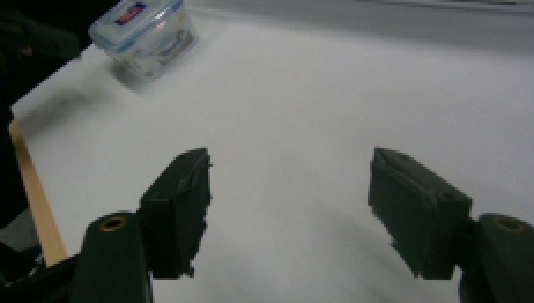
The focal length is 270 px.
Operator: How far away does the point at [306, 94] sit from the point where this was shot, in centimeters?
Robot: 21.0 centimeters.
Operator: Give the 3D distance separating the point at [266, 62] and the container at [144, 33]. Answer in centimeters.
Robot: 12.9 centimeters.
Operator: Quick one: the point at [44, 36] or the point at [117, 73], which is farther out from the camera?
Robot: The point at [117, 73].
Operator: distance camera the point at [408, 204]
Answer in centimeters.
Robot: 7.7 centimeters.
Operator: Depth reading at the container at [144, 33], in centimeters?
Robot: 27.1 centimeters.
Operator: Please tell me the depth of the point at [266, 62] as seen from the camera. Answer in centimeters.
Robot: 25.0 centimeters.
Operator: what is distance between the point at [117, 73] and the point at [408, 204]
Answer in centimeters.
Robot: 36.9 centimeters.
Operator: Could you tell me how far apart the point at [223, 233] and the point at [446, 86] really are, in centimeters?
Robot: 16.6 centimeters.
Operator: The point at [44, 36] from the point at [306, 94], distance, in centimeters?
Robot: 26.5 centimeters.
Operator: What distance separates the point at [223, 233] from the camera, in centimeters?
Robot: 17.1 centimeters.
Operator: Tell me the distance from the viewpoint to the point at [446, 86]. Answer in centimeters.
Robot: 16.9 centimeters.
